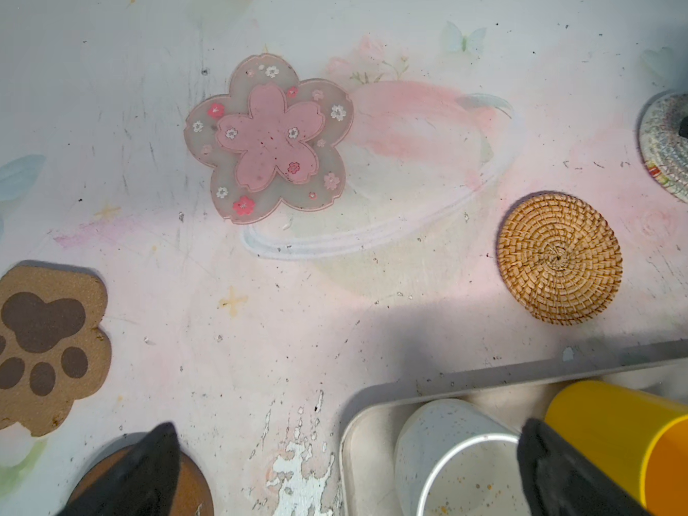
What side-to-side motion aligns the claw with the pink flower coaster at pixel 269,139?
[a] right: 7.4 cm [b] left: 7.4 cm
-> [b] left: 7.4 cm
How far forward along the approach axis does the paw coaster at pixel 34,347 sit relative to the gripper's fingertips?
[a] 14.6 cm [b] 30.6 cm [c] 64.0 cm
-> [a] 14.6 cm
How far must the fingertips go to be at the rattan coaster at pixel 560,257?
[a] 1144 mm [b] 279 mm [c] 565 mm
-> [b] 279 mm
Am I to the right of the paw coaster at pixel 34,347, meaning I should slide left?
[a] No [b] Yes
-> [b] Yes
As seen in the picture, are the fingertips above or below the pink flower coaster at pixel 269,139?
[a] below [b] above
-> [a] below
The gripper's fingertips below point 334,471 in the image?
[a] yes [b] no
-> [b] no
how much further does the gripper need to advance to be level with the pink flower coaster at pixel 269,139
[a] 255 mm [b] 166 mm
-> [a] 255 mm
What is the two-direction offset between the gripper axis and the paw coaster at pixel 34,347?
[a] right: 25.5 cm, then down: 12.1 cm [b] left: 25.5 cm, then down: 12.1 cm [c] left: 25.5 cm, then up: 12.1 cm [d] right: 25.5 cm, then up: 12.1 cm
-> [b] left: 25.5 cm, then down: 12.1 cm
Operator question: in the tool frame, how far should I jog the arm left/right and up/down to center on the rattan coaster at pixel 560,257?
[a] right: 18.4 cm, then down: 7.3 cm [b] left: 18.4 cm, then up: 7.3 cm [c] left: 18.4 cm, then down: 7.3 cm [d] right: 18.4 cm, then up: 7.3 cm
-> [a] right: 18.4 cm, then down: 7.3 cm
